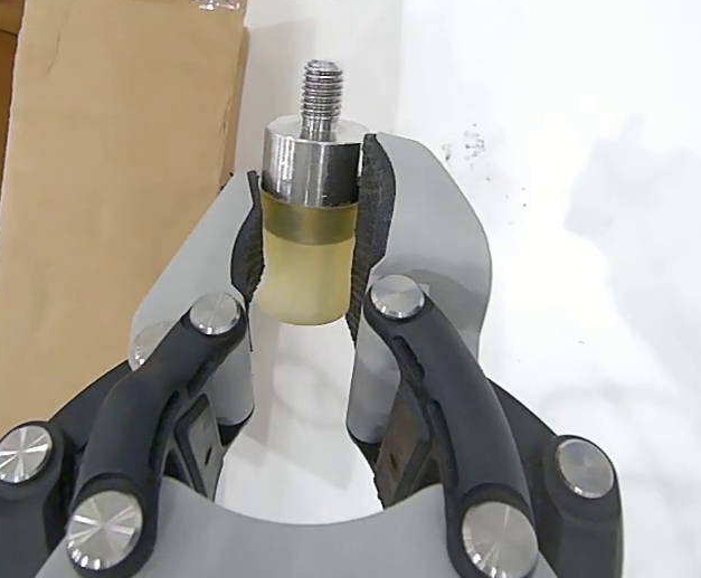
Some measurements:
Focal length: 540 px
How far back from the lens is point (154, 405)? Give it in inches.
3.0 inches
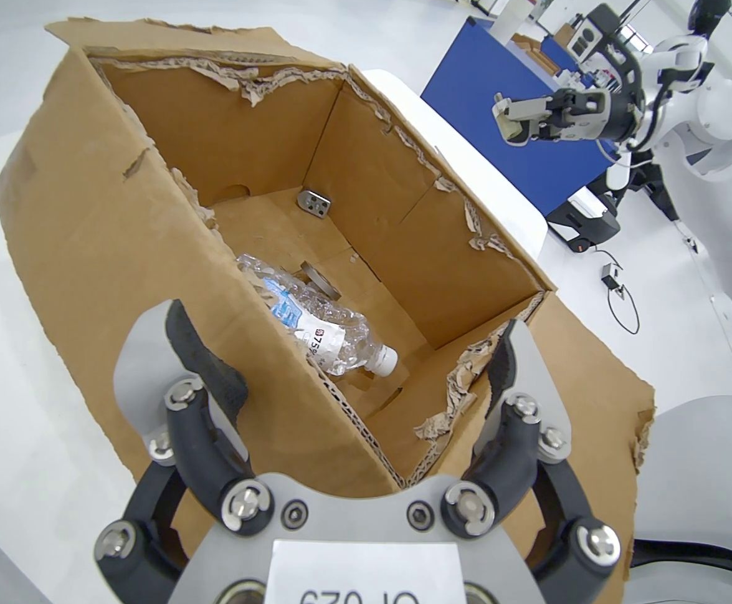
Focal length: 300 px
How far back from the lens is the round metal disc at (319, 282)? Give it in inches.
12.4 inches
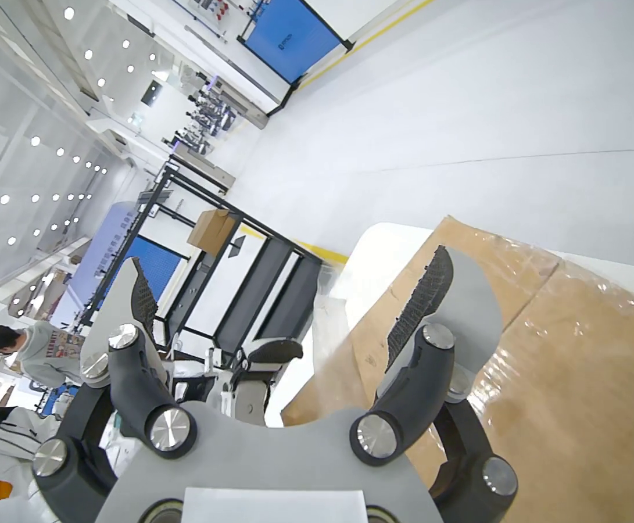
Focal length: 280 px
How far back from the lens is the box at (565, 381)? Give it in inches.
7.1 inches
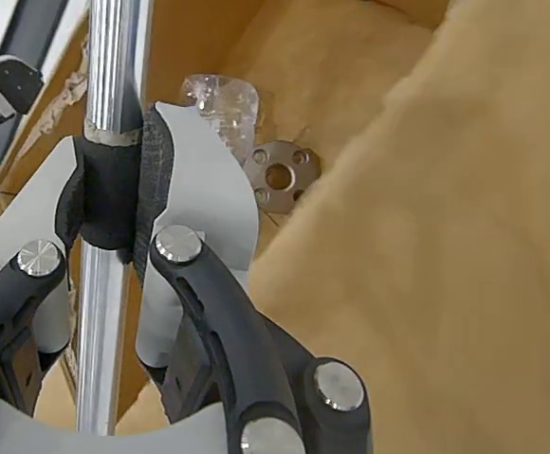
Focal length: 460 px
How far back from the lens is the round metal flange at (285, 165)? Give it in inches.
14.5 inches
